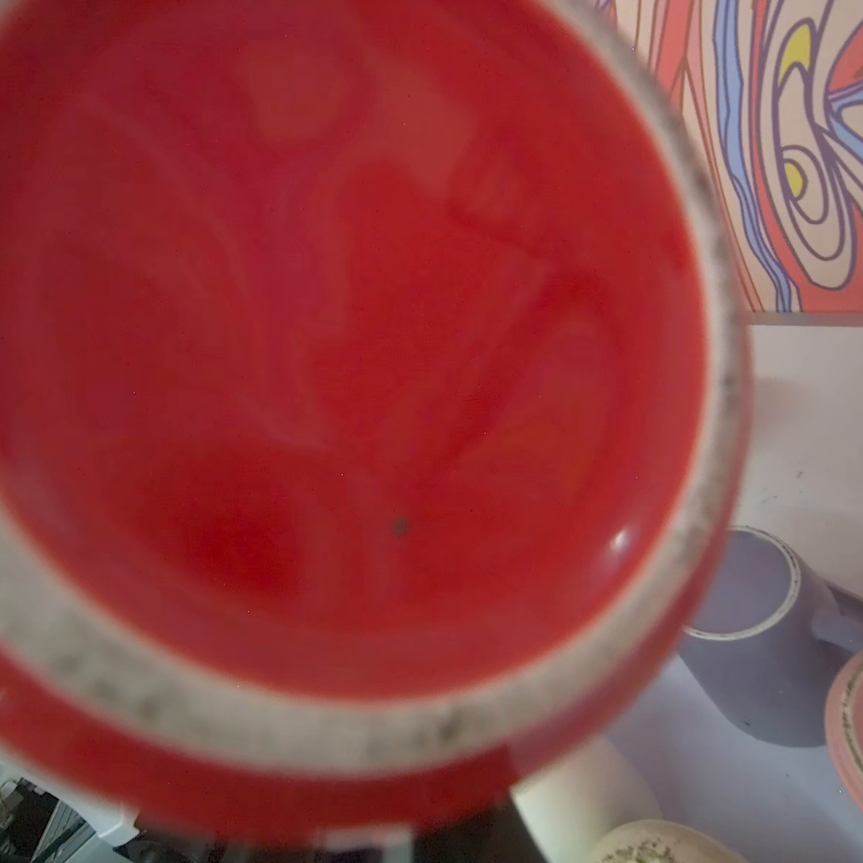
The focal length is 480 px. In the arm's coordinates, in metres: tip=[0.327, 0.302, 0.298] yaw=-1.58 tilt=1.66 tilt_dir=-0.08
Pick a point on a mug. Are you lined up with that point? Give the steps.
Mug: at (766, 649)
Spot straight below the gripper: below the picture
Error right in the picture: about 0.097 m
Error up in the picture: about 0.118 m
Picture right, in the arm's axes = (cos(yaw), sin(yaw)) = (cos(-1.58), sin(-1.58)) = (-0.009, -1.000)
Picture up, in the arm's axes = (-sin(yaw), cos(yaw)) = (1.000, -0.009)
Move = error right * picture right + error up * picture up = 0.097 * (-0.009, -1.000) + 0.118 * (1.000, -0.009) = (0.117, -0.098) m
New position = tip + move = (0.327, 0.302) + (0.117, -0.098) = (0.444, 0.204) m
Length of the move = sqrt(0.117^2 + (-0.098)^2) = 0.153 m
Lined up (within 0.02 m)? 0.153 >= 0.02, so no
